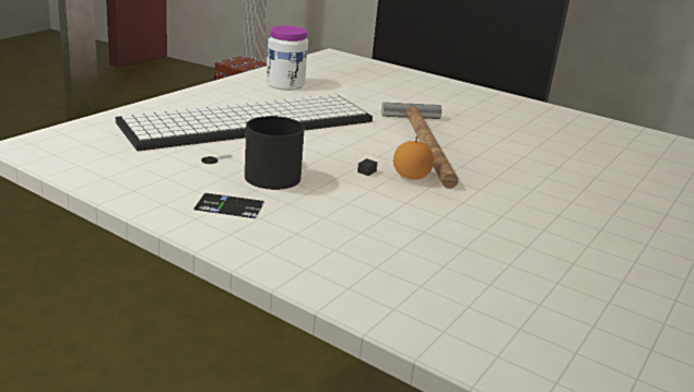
Does the camera see the mug @ 273,153 at a greater distance than the jar @ 286,58?
no

camera to the hammer @ 424,134 distance pls
Roughly is fine.
120 centimeters

Point 440,161 is it farther from camera than the card @ 230,205?
yes

So how far is point 210,156 from the mug @ 273,153? Roughly is fine.
15 centimeters

I'm wondering how far the jar @ 286,58 is from the card @ 230,205. Roughly is fine.
53 centimeters

